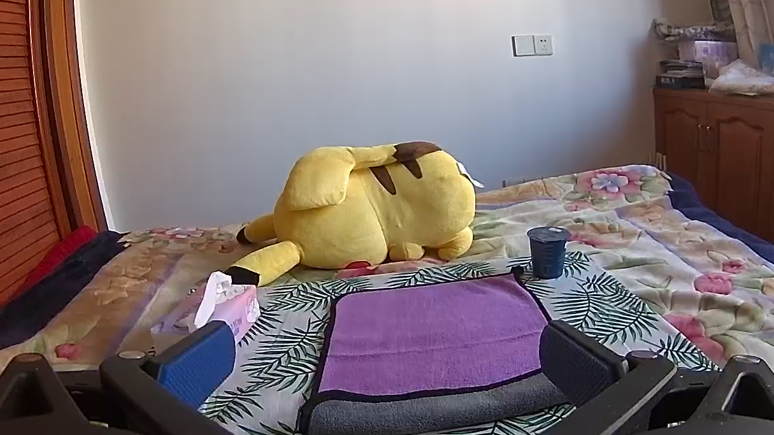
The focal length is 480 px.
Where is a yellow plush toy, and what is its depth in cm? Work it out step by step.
Location: (380, 214)
Edge pixels: (345, 146), (361, 265)
Apparent size = √((361 − 345)² + (265 − 146)²) = 120 px
Actual size ≈ 22.0 cm
Depth = focal length × actual size ÷ apparent size = 480 × 22.0 ÷ 120 = 88.0 cm
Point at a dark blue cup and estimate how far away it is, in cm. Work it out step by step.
Location: (547, 252)
Edge pixels: (548, 226), (548, 279)
Apparent size = 279 − 226 = 53 px
Actual size ≈ 8.0 cm
Depth = focal length × actual size ÷ apparent size = 480 × 8.0 ÷ 53 = 72.5 cm
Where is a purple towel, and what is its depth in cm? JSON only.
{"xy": [431, 328], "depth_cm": 57.3}
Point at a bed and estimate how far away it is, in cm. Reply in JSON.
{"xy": [673, 258], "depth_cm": 71.9}
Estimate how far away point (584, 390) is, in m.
0.106
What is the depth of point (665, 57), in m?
1.739
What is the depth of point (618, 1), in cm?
169.7
